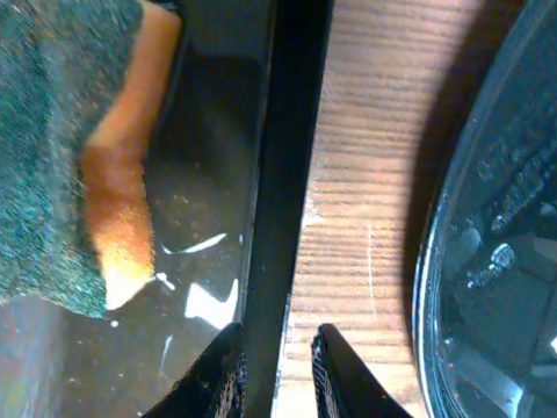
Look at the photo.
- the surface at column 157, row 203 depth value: 13.5 cm
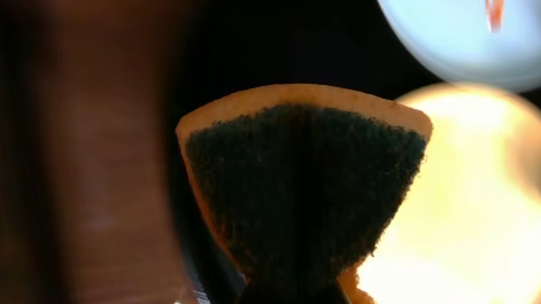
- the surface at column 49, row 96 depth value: 19.1 cm
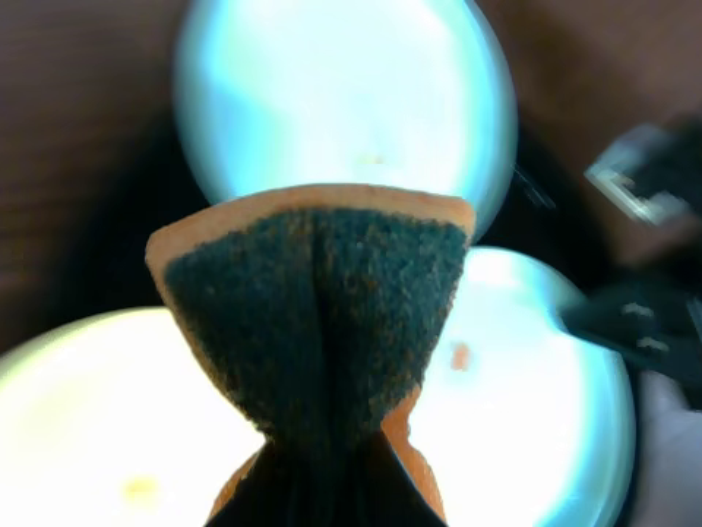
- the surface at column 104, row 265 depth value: 21.8 cm
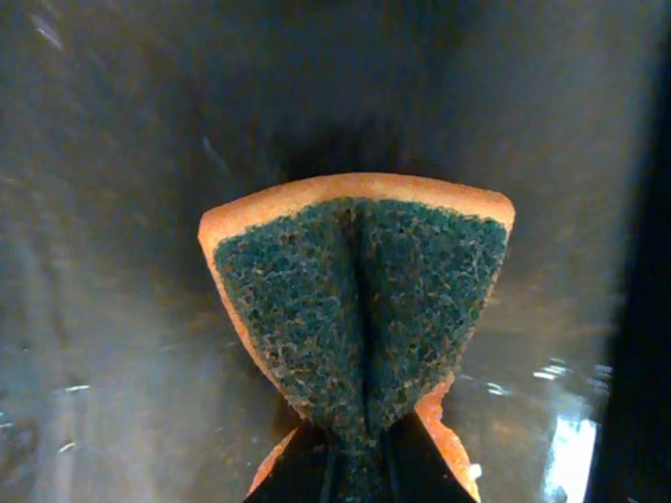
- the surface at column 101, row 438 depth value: 12.0 cm
